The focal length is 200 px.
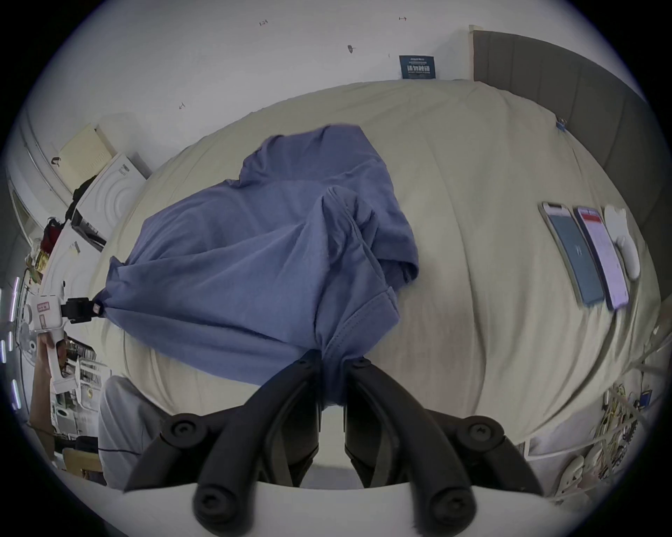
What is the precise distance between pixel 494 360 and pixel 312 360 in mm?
136

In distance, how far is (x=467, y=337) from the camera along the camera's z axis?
4.93 inches

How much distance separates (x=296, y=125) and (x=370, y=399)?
0.521m

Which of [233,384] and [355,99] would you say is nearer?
[233,384]

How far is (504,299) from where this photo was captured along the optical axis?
0.419 feet

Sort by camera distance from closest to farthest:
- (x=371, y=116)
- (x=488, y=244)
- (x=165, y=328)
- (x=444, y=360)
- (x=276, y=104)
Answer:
(x=444, y=360)
(x=488, y=244)
(x=165, y=328)
(x=371, y=116)
(x=276, y=104)

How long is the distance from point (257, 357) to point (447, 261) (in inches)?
7.35

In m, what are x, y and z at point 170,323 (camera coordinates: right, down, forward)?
(-0.203, 0.068, 0.182)

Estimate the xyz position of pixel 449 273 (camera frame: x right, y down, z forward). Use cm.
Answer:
(9.7, 0.4, 15.3)

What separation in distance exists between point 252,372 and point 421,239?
197mm

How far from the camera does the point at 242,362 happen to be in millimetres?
156

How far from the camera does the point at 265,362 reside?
5.92 inches

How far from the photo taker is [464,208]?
0.177 meters

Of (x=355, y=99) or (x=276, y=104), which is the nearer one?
(x=355, y=99)

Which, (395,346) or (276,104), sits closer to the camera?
(395,346)

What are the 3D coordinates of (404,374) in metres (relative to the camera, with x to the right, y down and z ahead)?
(0.050, 0.077, 0.127)

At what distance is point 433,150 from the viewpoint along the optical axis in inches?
9.19

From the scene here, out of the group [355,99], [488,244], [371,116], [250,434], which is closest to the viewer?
[250,434]

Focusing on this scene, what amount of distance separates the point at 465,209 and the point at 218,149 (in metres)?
0.674

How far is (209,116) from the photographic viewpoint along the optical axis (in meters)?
0.773

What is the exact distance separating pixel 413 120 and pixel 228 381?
48.9 cm

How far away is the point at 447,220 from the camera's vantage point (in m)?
0.176

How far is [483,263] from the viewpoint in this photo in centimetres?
14.7
